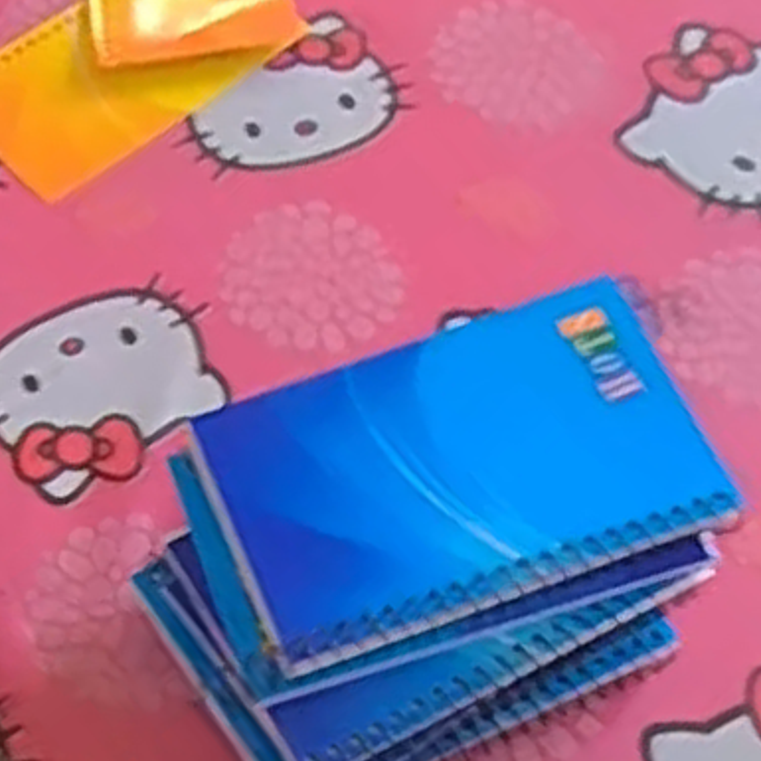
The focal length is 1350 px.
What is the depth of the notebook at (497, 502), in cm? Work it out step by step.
Opposite edges: (226, 547), (676, 385)
Actual size ≈ 13.1 cm
Apparent size = sqrt((676 - 226)^2 + (547 - 385)^2) = 478 px
Depth = focal length * actual size / apparent size = 1350 * 13.1 / 478 = 37.0 cm
